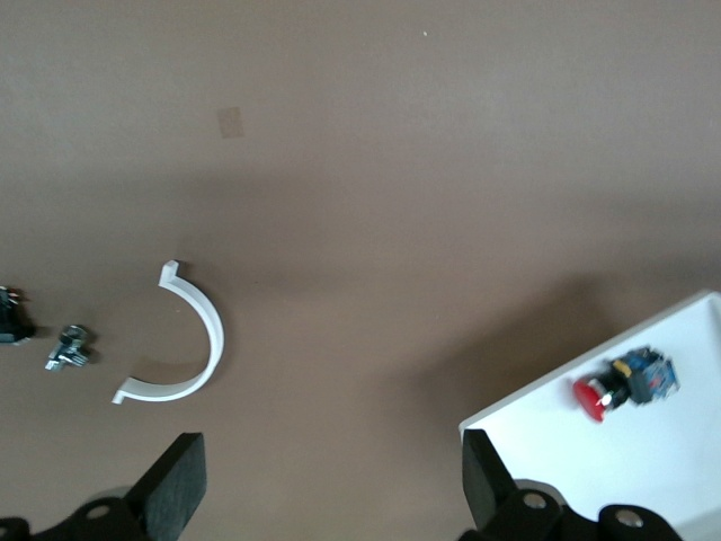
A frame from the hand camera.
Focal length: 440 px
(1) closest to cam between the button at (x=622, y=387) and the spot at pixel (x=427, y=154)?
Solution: button at (x=622, y=387)
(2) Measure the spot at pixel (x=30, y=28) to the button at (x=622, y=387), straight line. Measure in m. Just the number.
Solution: 0.651
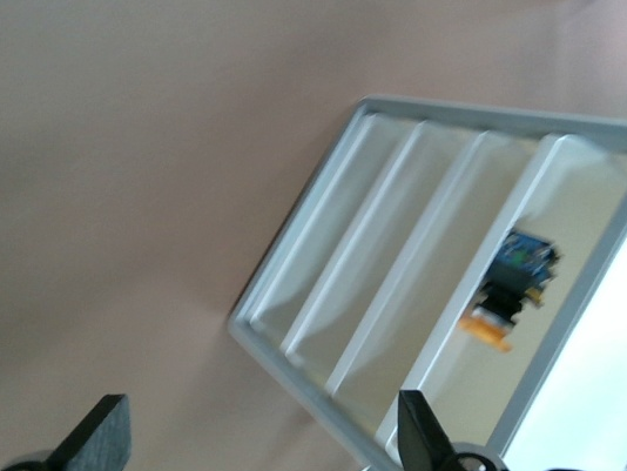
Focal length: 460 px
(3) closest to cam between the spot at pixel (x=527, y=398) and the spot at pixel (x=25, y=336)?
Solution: spot at pixel (x=527, y=398)
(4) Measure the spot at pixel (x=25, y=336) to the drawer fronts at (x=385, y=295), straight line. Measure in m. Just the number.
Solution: 0.298
